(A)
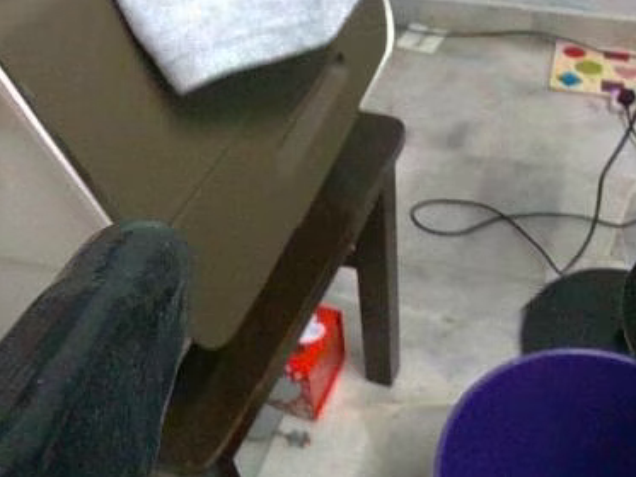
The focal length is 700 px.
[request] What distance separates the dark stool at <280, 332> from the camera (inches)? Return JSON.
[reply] {"value_in": 20.2}
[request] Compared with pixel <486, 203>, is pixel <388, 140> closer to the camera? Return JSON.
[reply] {"value": true}
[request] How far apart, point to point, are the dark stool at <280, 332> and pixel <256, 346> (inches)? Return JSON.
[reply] {"value_in": 0.8}
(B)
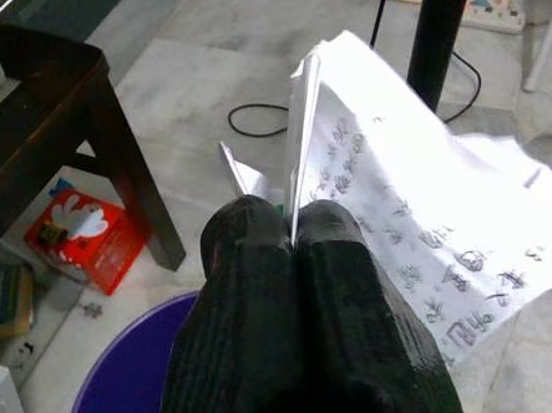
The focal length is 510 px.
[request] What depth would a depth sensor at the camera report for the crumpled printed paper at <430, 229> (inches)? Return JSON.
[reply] {"value_in": 5.0}
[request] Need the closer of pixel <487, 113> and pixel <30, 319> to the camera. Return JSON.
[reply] {"value": "pixel <30, 319>"}
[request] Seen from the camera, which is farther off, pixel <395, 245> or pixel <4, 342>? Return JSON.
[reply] {"value": "pixel <4, 342>"}
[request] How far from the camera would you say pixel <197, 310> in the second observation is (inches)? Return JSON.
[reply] {"value_in": 2.5}
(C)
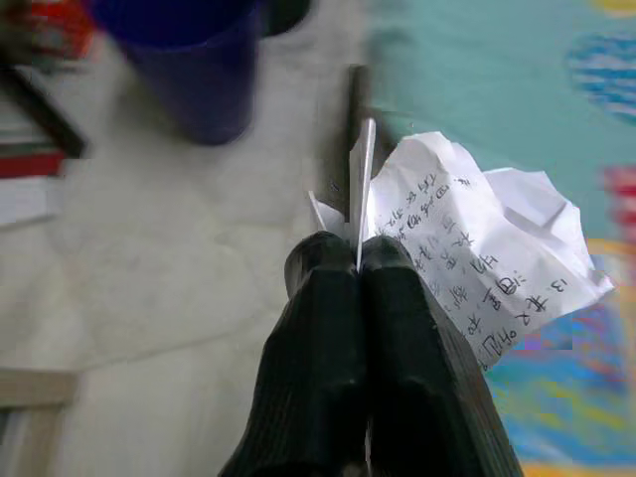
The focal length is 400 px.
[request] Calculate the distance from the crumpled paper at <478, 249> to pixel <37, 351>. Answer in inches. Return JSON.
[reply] {"value_in": 34.9}
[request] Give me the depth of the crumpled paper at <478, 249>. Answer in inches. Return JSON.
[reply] {"value_in": 4.1}
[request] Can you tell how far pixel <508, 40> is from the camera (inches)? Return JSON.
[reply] {"value_in": 17.1}
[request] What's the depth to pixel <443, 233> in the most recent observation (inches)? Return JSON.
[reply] {"value_in": 4.3}
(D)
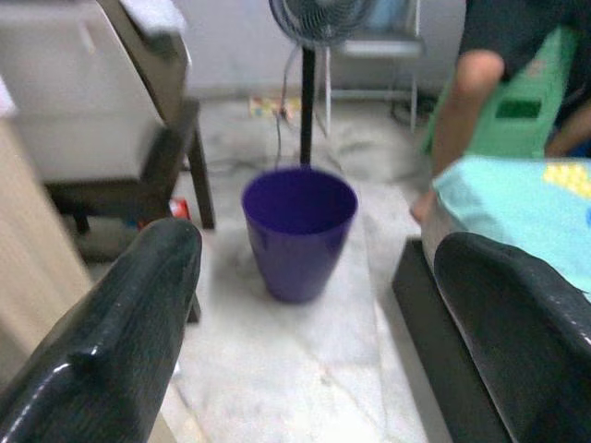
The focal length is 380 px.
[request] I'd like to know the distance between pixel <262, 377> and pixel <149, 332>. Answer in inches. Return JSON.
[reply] {"value_in": 34.9}
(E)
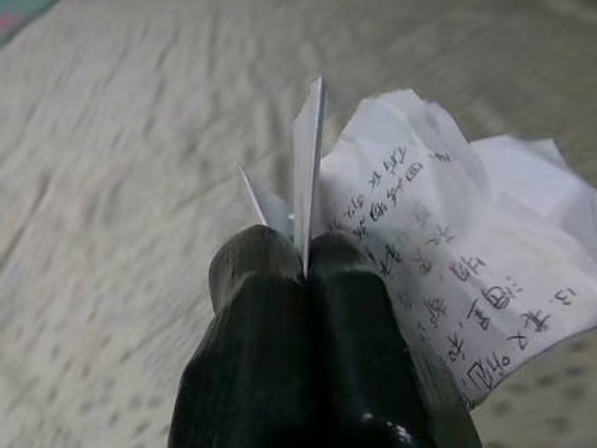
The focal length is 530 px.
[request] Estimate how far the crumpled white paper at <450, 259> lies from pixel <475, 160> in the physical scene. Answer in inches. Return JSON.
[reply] {"value_in": 0.9}
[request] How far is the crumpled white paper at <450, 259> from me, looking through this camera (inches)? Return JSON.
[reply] {"value_in": 4.1}
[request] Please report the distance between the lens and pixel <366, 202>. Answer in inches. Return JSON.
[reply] {"value_in": 4.7}
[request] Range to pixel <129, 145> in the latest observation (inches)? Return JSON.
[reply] {"value_in": 19.8}
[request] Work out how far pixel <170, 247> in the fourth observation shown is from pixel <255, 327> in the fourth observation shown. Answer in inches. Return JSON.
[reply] {"value_in": 37.0}
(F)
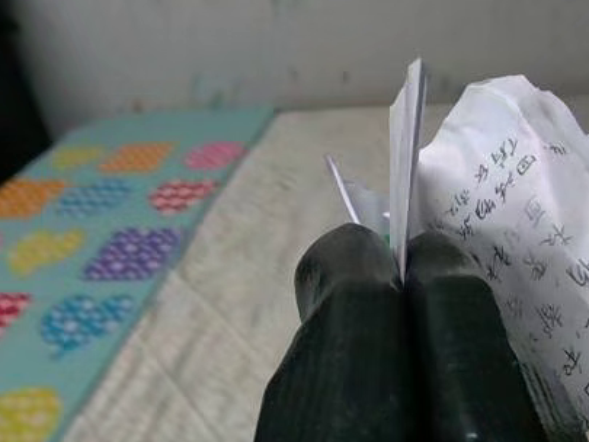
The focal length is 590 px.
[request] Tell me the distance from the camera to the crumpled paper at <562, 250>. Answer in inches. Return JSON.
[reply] {"value_in": 4.0}
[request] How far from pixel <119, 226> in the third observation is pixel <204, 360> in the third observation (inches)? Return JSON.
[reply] {"value_in": 12.9}
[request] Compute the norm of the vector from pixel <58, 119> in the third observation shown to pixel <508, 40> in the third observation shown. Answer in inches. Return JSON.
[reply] {"value_in": 31.5}
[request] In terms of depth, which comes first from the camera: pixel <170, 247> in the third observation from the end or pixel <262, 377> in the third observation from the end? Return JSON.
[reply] {"value": "pixel <170, 247> in the third observation from the end"}
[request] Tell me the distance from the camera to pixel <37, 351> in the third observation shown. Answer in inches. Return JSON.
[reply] {"value_in": 29.7}
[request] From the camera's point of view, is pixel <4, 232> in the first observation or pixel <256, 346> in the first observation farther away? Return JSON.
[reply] {"value": "pixel <256, 346> in the first observation"}
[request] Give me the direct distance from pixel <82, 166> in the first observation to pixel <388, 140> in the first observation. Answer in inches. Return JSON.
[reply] {"value_in": 16.7}
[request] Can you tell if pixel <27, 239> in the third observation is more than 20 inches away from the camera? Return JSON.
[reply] {"value": true}
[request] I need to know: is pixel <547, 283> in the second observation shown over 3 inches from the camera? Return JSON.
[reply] {"value": true}
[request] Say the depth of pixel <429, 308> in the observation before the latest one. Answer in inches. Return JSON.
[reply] {"value_in": 4.1}
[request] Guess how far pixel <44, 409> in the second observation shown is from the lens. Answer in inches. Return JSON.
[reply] {"value_in": 29.0}
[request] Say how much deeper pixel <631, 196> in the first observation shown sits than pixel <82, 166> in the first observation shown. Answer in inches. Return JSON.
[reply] {"value_in": 35.9}
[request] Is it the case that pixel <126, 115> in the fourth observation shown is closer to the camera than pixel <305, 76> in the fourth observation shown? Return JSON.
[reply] {"value": true}
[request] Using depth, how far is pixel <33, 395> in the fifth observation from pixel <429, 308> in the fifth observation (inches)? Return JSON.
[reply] {"value_in": 9.8}
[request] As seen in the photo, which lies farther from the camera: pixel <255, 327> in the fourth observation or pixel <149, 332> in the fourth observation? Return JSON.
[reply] {"value": "pixel <255, 327> in the fourth observation"}
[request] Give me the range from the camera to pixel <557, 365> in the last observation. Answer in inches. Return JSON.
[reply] {"value_in": 3.9}
